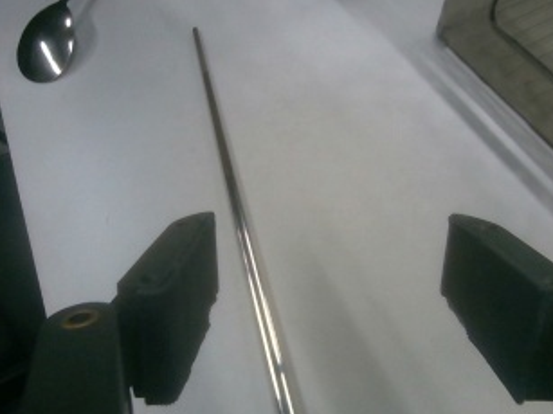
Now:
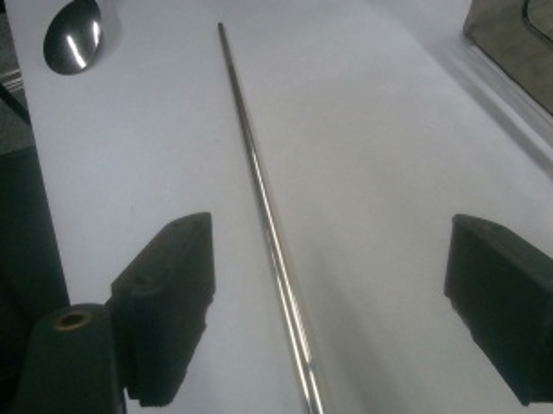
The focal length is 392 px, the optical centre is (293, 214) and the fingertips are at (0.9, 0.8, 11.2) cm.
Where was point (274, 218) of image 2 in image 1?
[248, 225]
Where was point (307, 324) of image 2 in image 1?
[278, 328]
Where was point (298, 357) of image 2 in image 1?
[270, 361]
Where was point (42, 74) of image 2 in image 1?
[16, 82]
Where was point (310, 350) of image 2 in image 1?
[282, 353]
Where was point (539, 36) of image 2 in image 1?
[506, 39]
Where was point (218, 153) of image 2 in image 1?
[193, 162]
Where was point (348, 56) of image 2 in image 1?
[323, 59]
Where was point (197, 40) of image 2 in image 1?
[171, 46]
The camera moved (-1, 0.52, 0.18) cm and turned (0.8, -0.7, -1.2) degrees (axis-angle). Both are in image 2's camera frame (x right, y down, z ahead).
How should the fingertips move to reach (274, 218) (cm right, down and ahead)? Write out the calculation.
In image 1: (248, 225)
Lens distortion: small
Without the rotation = (248, 225) rotated by (-0.8, 0.7, 1.2) degrees = (253, 230)
Shift in x = 253 - 274 = -21 px
Pixels from centre = 253 - 293 = -40 px
Depth = (focal length * move right - pixels from centre * move ahead) / shift = (392 * (-1) - (-40) * 0.18) / (-21) = (-392 - (-7.2)) / (-21) = -384.8 / (-21) = 18.3 cm
Right of the camera = (x - centre x) * depth / focal length = (274 - 293) * 18.3 / 392 = -0.9 cm
Down from the camera = (y - centre y) * depth / focal length = (218 - 214) * 18.3 / 392 = 0.2 cm
From the fingertips = (right, down, depth) - fingertips = (-0.9, 0.2, 18.3) - (0.9, 0.8, 11.2) = (-1.8, -0.6, 7.1) cm
Between the fingers? no
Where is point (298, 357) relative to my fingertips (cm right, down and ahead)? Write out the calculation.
In image 1: (270, 361)
Lens distortion: small
Without the rotation = (270, 361) rotated by (-0.8, 0.7, 1.2) degrees = (272, 367)
Shift in x = 272 - 298 = -26 px
Pixels from centre = 272 - 293 = -21 px
Depth = (focal length * move right - pixels from centre * move ahead) / shift = (392 * (-1) - (-21) * 0.18) / (-26) = (-392 - (-3.78)) / (-26) = -388.22 / (-26) = 14.9 cm
Right of the camera = (x - centre x) * depth / focal length = (298 - 293) * 14.9 / 392 = 0.2 cm
Down from the camera = (y - centre y) * depth / focal length = (357 - 214) * 14.9 / 392 = 5.4 cm
From the fingertips = (right, down, depth) - fingertips = (0.2, 5.4, 14.9) - (0.9, 0.8, 11.2) = (-0.7, 4.6, 3.7) cm
Between the fingers? no
